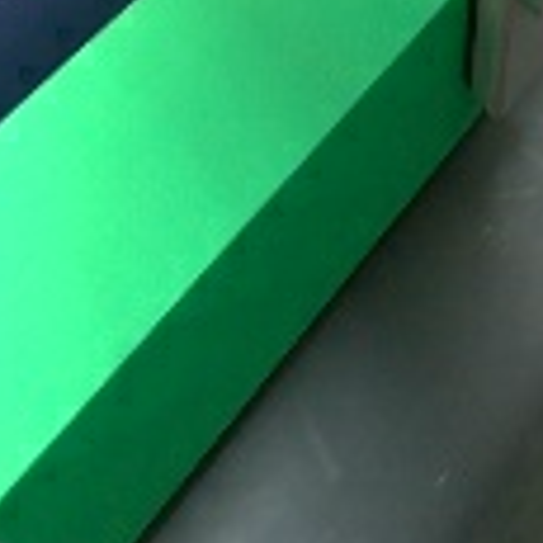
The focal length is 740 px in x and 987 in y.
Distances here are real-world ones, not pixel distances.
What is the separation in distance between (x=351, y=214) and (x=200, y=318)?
34 mm

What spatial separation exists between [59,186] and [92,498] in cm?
3.8

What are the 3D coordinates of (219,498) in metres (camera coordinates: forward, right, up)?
(0.134, -0.008, -0.029)

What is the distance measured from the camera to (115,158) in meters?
0.126

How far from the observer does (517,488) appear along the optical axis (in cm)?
11.8

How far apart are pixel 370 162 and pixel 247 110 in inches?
0.99

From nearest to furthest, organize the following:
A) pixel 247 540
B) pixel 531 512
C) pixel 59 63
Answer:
pixel 531 512 → pixel 247 540 → pixel 59 63

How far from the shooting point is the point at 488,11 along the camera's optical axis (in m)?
0.127

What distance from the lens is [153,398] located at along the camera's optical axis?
12.5 centimetres

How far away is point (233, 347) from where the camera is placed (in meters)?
0.134

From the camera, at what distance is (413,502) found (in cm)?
12.9

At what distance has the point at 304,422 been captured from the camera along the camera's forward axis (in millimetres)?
136

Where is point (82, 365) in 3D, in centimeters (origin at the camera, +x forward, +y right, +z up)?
(11.4, -2.7, -1.0)

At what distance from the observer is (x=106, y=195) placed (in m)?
0.124

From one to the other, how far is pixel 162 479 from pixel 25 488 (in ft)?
0.103

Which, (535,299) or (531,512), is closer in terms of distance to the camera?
(531,512)

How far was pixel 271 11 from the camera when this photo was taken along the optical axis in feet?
0.429

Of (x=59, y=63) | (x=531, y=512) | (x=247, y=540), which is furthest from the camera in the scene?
(x=59, y=63)

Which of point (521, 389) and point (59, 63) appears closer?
point (521, 389)

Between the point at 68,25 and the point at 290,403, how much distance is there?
0.071 meters

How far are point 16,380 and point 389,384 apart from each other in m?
0.062

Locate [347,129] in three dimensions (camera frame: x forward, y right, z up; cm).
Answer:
(12.3, 1.3, 1.8)

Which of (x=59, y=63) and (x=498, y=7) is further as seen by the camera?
(x=59, y=63)
